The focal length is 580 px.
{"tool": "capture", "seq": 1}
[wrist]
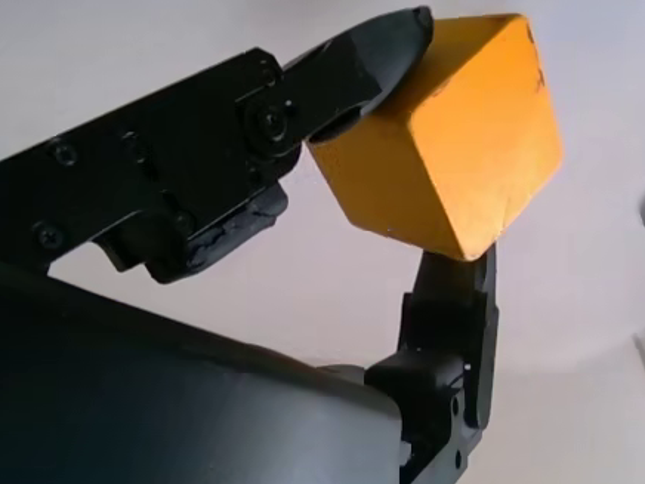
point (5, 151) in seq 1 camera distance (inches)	14.3
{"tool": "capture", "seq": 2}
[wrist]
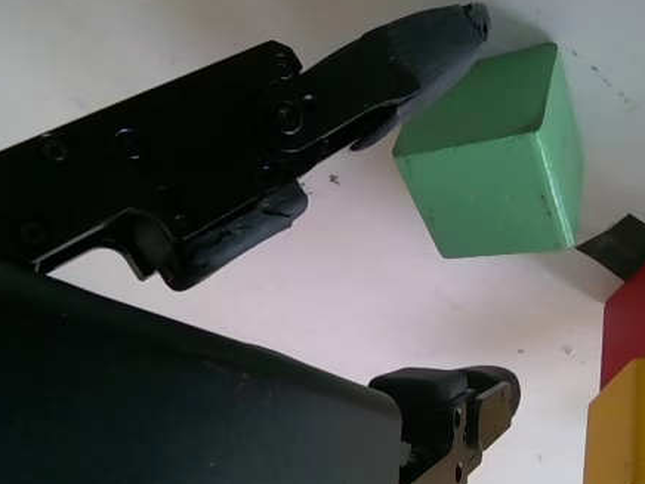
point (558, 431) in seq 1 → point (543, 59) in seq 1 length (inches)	35.1
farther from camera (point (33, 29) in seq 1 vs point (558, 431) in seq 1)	point (558, 431) in seq 1
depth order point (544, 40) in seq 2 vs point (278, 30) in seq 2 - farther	point (278, 30) in seq 2
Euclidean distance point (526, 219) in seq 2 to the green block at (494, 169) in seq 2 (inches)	0.8
